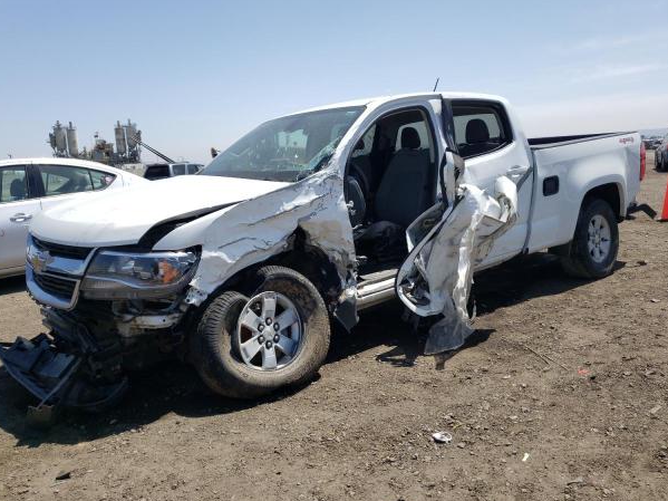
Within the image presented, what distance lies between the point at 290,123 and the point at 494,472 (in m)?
3.31

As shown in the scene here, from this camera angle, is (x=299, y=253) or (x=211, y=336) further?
(x=299, y=253)

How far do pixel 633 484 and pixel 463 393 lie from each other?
3.93 feet

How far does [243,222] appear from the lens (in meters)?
3.58

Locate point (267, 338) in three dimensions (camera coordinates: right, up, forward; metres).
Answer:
(-0.44, -0.57, 3.71)

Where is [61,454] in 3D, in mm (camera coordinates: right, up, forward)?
(-1526, -1144, 3181)

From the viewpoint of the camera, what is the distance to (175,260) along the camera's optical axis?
3.31 metres

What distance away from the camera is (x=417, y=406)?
3542mm

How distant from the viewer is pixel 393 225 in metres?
5.09

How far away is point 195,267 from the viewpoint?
337 centimetres

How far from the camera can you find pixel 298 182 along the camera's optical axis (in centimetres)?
384

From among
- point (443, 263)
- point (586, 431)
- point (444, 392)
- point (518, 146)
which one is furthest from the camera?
point (518, 146)

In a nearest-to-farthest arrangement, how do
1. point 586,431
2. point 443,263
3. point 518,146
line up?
point 586,431 < point 443,263 < point 518,146

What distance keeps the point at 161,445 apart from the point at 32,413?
0.81 meters

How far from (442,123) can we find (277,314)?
2244 mm

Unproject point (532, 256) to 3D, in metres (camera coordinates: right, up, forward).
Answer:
(2.66, -0.07, 7.66)

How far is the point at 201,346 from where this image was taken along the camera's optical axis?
339cm

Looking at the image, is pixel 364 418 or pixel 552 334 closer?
pixel 364 418

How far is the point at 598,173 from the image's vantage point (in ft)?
19.6

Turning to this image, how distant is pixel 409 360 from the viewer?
4268mm

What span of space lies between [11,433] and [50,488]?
0.79 m

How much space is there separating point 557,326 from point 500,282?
1.66 meters

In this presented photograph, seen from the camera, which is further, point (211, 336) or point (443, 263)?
point (443, 263)
